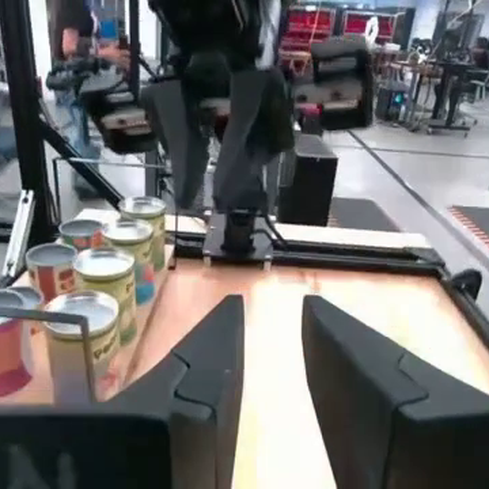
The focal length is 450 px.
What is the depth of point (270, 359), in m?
0.57
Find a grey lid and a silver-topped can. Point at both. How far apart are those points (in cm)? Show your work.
Grey lid: at (103, 262), depth ≈ 48.5 cm
Silver-topped can: at (128, 235), depth ≈ 54.9 cm
Gap across the image ≈ 3.3 cm
Depth gap = 54.9 − 48.5 = 6.4 cm
Total distance = √(gap across the image² + depth gap²) = √(3.3² + 6.4²) = 7.2 cm
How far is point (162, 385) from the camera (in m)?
0.06
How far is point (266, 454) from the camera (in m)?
0.45
